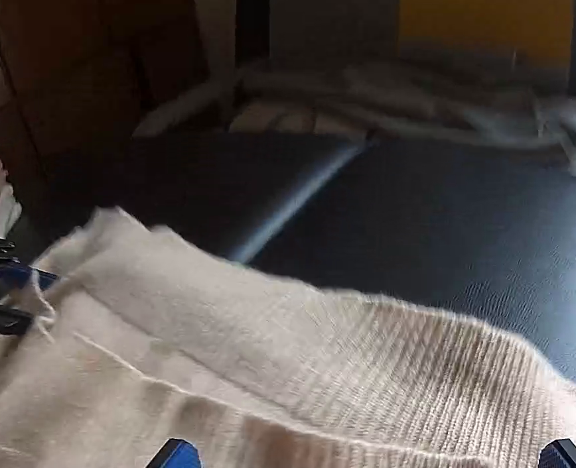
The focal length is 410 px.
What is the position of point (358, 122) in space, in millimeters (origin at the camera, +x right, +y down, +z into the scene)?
(124, -213, 748)

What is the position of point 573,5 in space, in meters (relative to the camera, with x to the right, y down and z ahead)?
(0.570, -0.547, 0.639)

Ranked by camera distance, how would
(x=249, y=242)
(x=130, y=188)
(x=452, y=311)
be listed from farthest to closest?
(x=130, y=188)
(x=249, y=242)
(x=452, y=311)

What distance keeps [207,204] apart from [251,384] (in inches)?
10.78

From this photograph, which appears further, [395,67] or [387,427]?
[395,67]

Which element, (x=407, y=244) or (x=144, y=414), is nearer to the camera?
(x=144, y=414)

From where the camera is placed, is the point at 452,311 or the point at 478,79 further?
the point at 478,79

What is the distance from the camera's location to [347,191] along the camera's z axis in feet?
1.285

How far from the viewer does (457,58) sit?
77.8 cm

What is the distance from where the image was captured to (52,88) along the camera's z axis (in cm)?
104.4

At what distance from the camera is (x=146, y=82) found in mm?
1291

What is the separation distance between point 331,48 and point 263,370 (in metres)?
0.995

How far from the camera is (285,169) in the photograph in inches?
17.91

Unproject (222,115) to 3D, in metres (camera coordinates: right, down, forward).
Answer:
(-0.174, -0.308, 1.023)

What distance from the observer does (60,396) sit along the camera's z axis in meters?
0.190

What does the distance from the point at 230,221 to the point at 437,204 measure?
19.2 cm

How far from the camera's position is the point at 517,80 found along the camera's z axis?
0.722 m

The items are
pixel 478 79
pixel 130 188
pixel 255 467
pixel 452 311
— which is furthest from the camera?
pixel 478 79

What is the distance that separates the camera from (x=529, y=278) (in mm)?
254

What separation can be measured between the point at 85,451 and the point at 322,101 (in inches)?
30.75

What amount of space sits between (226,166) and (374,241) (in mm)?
244

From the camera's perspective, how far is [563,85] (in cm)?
70.0

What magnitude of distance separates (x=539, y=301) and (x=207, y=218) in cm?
30.9
